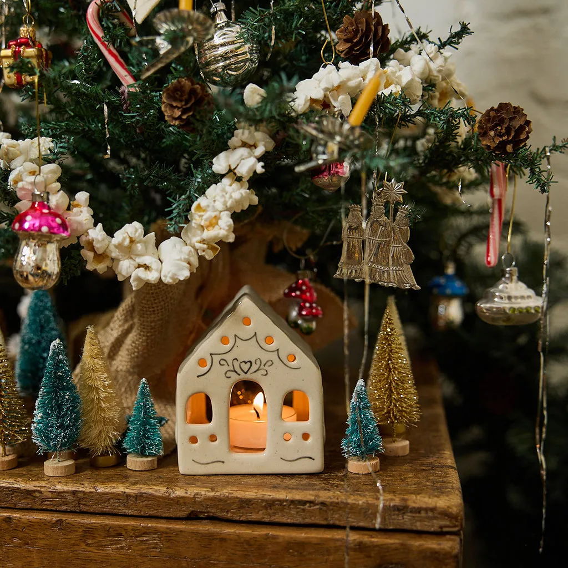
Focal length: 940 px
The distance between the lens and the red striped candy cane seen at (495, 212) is 60.6 centimetres.
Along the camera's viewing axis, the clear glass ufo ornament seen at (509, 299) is 60.4 centimetres out.
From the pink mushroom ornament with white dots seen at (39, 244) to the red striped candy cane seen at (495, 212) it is 28.9 centimetres.
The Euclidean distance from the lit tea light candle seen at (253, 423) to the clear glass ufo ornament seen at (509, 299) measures 18.4 centimetres.
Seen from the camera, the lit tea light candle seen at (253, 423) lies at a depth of 57.1 centimetres.
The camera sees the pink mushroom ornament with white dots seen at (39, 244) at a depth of 50.0 centimetres.
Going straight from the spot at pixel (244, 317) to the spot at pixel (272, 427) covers 6.7 centimetres.
